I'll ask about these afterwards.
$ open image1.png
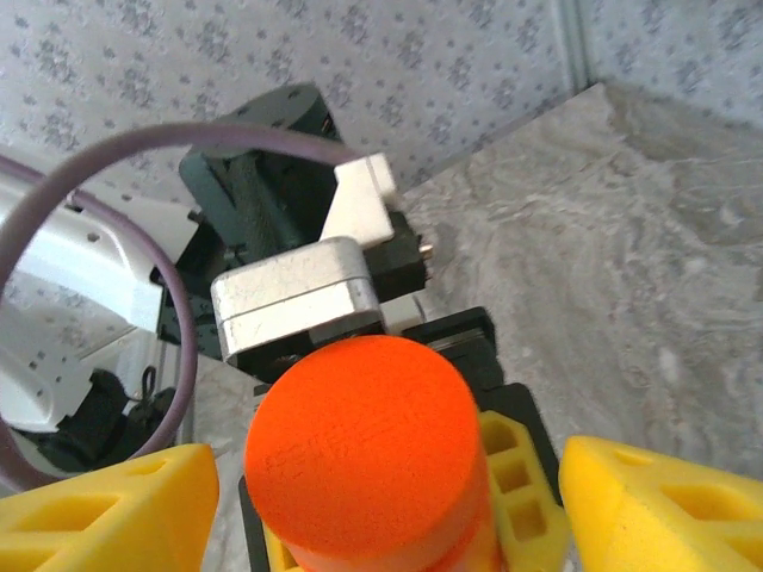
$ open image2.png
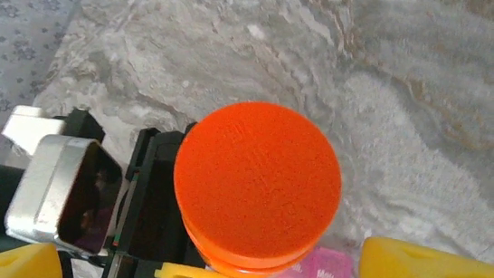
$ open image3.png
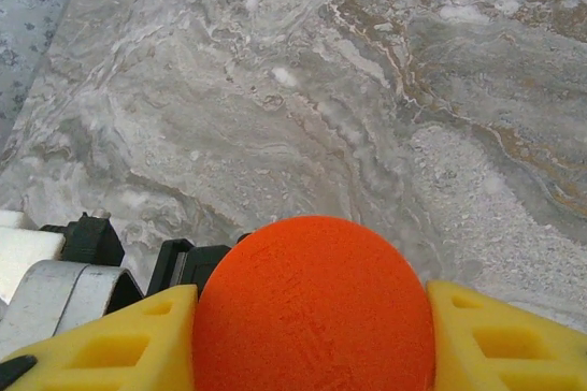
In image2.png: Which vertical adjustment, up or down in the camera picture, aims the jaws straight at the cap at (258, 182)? up
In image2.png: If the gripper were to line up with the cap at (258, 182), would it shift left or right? right
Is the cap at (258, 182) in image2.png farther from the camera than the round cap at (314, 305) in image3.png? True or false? true
